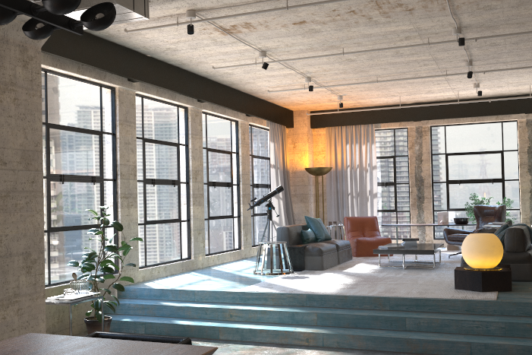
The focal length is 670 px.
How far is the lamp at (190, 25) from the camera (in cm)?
741.4
